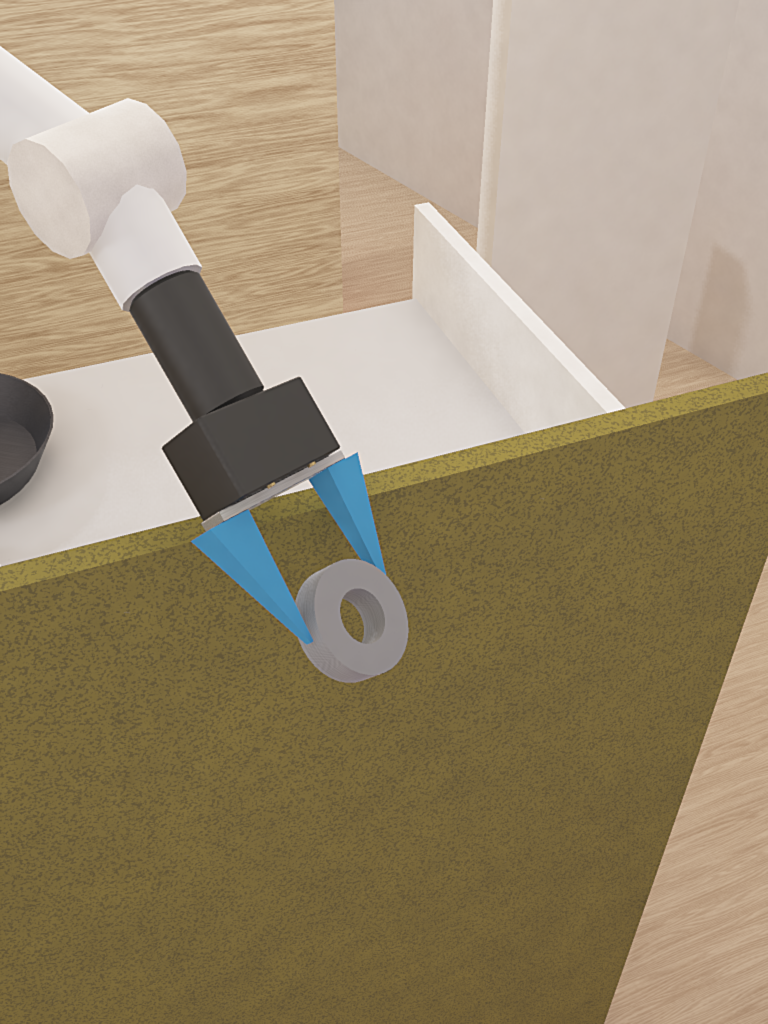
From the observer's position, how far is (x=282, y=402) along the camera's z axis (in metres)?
0.576

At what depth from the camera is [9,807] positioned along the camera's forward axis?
690 millimetres

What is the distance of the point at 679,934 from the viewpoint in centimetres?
157.2

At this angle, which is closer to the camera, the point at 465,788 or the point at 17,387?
the point at 465,788

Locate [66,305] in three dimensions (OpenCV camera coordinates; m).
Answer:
(-0.491, -0.319, 1.602)

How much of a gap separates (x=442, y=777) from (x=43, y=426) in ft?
1.947

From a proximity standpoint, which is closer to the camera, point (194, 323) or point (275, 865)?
point (194, 323)

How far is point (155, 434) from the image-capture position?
3.854 feet

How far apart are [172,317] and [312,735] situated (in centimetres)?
34.8

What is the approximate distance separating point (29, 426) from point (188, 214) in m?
0.556

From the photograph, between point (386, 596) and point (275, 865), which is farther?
point (275, 865)

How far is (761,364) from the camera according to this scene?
2576 mm

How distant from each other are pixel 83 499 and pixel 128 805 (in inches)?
17.32

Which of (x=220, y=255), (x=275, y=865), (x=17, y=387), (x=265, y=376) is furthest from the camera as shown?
(x=220, y=255)

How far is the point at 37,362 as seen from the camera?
1.645m

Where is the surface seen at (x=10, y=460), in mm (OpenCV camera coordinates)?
(-409, -56, 1133)

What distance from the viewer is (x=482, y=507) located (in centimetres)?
67.7

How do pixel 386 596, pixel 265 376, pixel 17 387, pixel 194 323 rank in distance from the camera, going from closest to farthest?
pixel 194 323, pixel 386 596, pixel 17 387, pixel 265 376

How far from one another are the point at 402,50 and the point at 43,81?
2926 millimetres

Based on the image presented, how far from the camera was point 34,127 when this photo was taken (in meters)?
0.552

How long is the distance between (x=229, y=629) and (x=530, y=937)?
2.297 feet

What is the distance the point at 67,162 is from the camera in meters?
0.529

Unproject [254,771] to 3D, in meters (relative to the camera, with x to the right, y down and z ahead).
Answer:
(-0.096, 0.192, 0.768)
